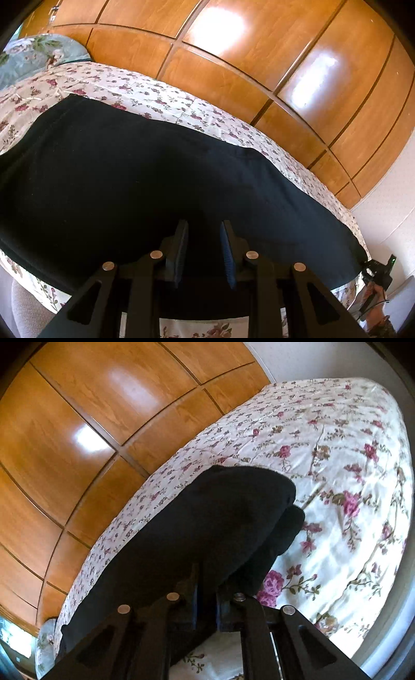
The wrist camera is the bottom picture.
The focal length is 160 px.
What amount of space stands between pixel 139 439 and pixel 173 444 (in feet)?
0.421

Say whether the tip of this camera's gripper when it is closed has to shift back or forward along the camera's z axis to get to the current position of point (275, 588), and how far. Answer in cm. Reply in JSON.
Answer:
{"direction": "back", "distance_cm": 3.0}

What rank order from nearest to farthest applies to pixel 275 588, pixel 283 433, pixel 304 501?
pixel 275 588
pixel 304 501
pixel 283 433

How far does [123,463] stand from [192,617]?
56.6 cm

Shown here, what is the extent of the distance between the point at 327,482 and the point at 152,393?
59.1cm

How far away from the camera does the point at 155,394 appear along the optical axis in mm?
406

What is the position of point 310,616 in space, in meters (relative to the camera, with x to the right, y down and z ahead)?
(0.067, 0.059, 0.073)

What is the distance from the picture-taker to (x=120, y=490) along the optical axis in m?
0.520

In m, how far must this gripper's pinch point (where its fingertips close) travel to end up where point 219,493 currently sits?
0.071

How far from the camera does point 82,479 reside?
0.429 meters

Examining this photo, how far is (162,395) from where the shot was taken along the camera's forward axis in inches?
16.52

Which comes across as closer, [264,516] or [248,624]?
[248,624]

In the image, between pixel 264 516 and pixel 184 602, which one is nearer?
pixel 184 602

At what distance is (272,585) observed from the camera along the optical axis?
10.1 centimetres

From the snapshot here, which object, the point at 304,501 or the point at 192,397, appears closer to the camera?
the point at 304,501

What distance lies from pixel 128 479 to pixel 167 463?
166 millimetres

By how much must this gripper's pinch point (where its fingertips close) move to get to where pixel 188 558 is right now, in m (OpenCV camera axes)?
(-0.015, -0.008, 0.003)

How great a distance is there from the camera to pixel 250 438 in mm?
270

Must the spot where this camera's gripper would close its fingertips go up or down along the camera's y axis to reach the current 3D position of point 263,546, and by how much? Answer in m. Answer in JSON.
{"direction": "up", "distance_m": 0.019}

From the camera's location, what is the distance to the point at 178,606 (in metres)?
0.072

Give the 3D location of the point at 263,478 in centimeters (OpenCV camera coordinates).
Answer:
(5.1, -4.0, 13.2)

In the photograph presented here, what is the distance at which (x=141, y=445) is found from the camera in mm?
482

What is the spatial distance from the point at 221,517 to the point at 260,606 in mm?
83

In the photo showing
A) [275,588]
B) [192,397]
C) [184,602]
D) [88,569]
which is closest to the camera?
[184,602]

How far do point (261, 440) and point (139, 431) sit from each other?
0.430 metres

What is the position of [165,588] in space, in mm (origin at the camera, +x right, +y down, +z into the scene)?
(-35, 57, 127)

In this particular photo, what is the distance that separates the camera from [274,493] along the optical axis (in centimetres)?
11.6
